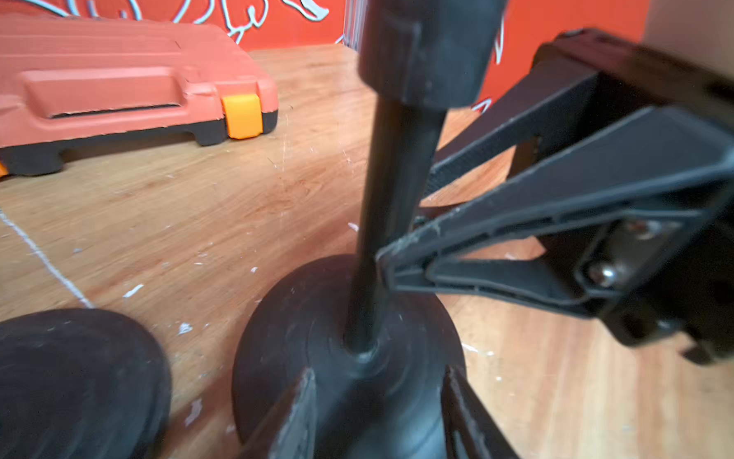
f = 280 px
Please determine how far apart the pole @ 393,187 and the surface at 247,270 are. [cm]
16.5

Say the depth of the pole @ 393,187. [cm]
6.9

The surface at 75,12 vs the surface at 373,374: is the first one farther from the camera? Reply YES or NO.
YES.

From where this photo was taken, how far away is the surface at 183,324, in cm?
17.0

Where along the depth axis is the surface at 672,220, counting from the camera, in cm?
6.7

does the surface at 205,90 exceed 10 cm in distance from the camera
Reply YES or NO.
YES.

